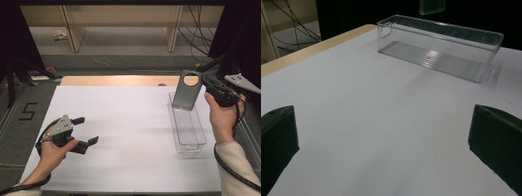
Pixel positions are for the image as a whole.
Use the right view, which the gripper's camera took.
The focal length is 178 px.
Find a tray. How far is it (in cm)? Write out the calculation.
Location: (440, 45)
Endpoints: (377, 38), (493, 58)
Apparent size = sqrt((493 - 377)**2 + (58 - 38)**2) = 118 px
Physical size ~ 25.3 cm
Distance = focal length * physical size / apparent size = 178 * 25.3 / 118 = 38.2 cm
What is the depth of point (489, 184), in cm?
20.3
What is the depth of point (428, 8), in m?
0.337
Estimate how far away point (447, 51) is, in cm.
37.8
